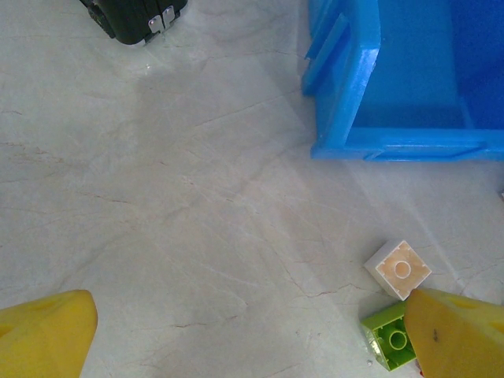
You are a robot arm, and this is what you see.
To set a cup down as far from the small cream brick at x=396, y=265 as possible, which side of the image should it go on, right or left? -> Left.
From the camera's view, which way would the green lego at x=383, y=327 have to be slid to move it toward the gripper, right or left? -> Left.
